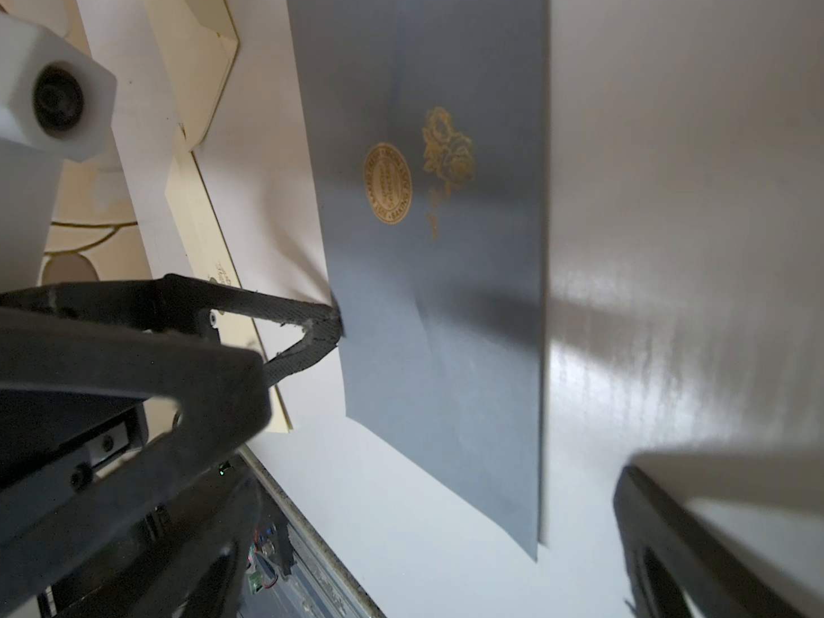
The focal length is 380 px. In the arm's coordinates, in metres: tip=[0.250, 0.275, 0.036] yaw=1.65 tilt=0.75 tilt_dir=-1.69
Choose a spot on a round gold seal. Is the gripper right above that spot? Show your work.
Round gold seal: pixel (388, 182)
Going straight down, the gripper lands at: (509, 422)
Gap right in the image ≈ -0.054 m
Gap up in the image ≈ 0.065 m
Image right, in the arm's axes = (cos(yaw), sin(yaw)) = (cos(1.65), sin(1.65)) = (-0.079, 0.997)
Image up, in the arm's axes = (-sin(yaw), cos(yaw)) = (-0.997, -0.079)
Move = gap right · image right + gap up · image up = -0.054 · (-0.079, 0.997) + 0.065 · (-0.997, -0.079) = (-0.061, -0.059) m
New position = tip + move = (0.250, 0.275) + (-0.061, -0.059) = (0.189, 0.216) m
Distance to move = √((-0.061)² + (-0.059)²) = 0.085 m
Lined up (within 0.02 m)? 0.085 ≥ 0.02, so no
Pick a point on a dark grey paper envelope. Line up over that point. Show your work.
Dark grey paper envelope: pixel (418, 27)
Going straight down, the gripper lands at: (509, 422)
Gap right in the image ≈ -0.038 m
Gap up in the image ≈ 0.107 m
Image right, in the arm's axes = (cos(yaw), sin(yaw)) = (cos(1.65), sin(1.65)) = (-0.079, 0.997)
Image up, in the arm's axes = (-sin(yaw), cos(yaw)) = (-0.997, -0.079)
Move = gap right · image right + gap up · image up = -0.038 · (-0.079, 0.997) + 0.107 · (-0.997, -0.079) = (-0.104, -0.046) m
New position = tip + move = (0.250, 0.275) + (-0.104, -0.046) = (0.146, 0.229) m
Distance to move = √((-0.104)² + (-0.046)²) = 0.114 m
Lined up before the move (within 0.02 m)? 0.114 ≥ 0.02, so no
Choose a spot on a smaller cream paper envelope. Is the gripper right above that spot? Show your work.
Smaller cream paper envelope: pixel (185, 191)
Going straight down, the gripper lands at: (509, 422)
Gap right in the image ≈ -0.309 m
Gap up in the image ≈ 0.041 m
Image right, in the arm's axes = (cos(yaw), sin(yaw)) = (cos(1.65), sin(1.65)) = (-0.079, 0.997)
Image up, in the arm's axes = (-sin(yaw), cos(yaw)) = (-0.997, -0.079)
Move = gap right · image right + gap up · image up = -0.309 · (-0.079, 0.997) + 0.041 · (-0.997, -0.079) = (-0.016, -0.311) m
New position = tip + move = (0.250, 0.275) + (-0.016, -0.311) = (0.234, -0.036) m
Distance to move = √((-0.016)² + (-0.311)²) = 0.311 m
Lined up (within 0.02 m)? 0.311 ≥ 0.02, so no
